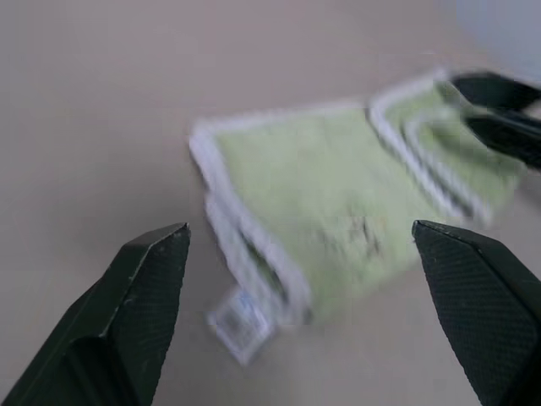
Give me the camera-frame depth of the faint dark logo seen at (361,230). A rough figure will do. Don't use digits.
One hundred ninety-two millimetres.
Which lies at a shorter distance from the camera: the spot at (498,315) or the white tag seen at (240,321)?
The spot at (498,315).
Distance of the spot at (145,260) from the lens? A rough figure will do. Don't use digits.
Seventy-one millimetres.
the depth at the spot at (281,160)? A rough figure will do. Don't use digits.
Two hundred four millimetres.
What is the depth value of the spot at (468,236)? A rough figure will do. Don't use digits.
Eighty millimetres.
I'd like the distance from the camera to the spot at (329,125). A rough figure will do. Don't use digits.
Two hundred forty-one millimetres.
